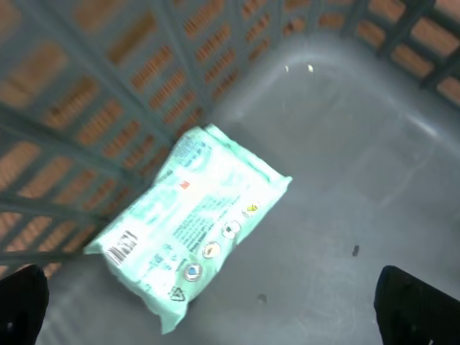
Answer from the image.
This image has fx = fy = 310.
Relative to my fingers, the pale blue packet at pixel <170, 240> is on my left.
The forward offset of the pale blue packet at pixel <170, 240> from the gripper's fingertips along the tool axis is 10 cm.
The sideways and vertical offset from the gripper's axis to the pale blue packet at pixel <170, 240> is 2 cm left and 6 cm down.
